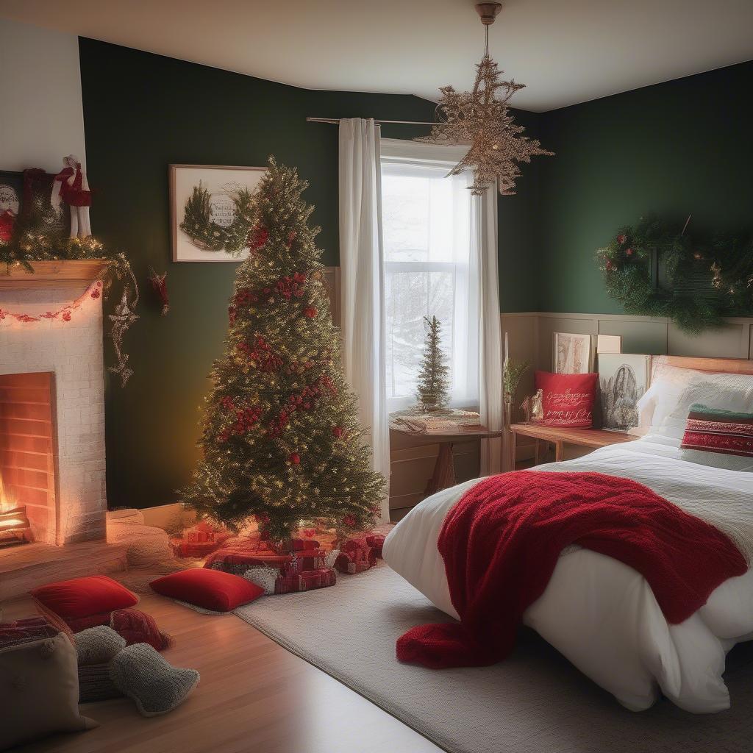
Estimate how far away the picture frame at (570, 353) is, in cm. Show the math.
Opposite edges: (573, 333), (573, 374)
True size ≈ 29.2 cm
Size in the image = 374 - 333 = 41 px
Focal length ≈ 830 px
Distance from the camera = focal length * true size / size in the image = 830 * 29.2 / 41 = 591.1 cm
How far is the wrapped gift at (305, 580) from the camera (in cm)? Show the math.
Opposite edges: (274, 583), (336, 576)
True size ≈ 31.7 cm
Size in the image = sqrt((336 - 274)^2 + (583 - 576)^2) = 62 px
Distance from the camera = focal length * true size / size in the image = 830 * 31.7 / 62 = 424.4 cm
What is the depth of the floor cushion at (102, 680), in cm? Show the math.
Opposite edges: (79, 694), (121, 694)
True size ≈ 15.7 cm
Size in the image = 121 - 79 = 42 px
Distance from the camera = focal length * true size / size in the image = 830 * 15.7 / 42 = 310.3 cm
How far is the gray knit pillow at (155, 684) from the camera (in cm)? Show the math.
Opposite edges: (112, 658), (187, 698)
True size ≈ 31.1 cm
Size in the image = sqrt((187 - 112)^2 + (698 - 658)^2) = 85 px
Distance from the camera = focal length * true size / size in the image = 830 * 31.1 / 85 = 303.7 cm
